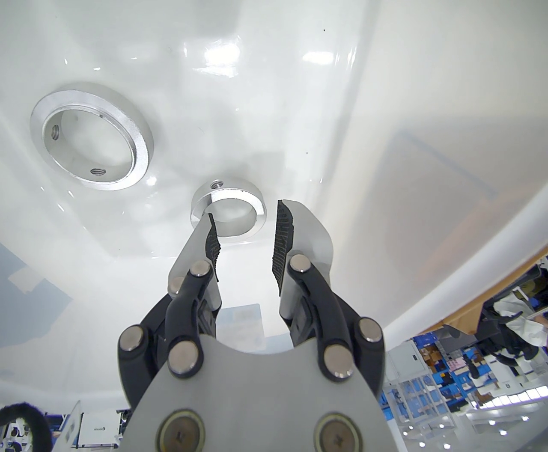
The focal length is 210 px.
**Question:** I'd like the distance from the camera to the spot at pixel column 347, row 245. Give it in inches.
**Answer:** ~8.0 inches.

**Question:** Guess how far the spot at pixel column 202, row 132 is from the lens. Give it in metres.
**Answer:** ~0.110 metres.

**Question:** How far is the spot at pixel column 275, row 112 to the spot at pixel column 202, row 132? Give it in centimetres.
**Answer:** ~4.1 centimetres.

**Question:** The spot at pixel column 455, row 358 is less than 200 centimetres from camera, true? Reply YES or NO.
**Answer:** NO.

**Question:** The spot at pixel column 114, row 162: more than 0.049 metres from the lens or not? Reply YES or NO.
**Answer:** YES.

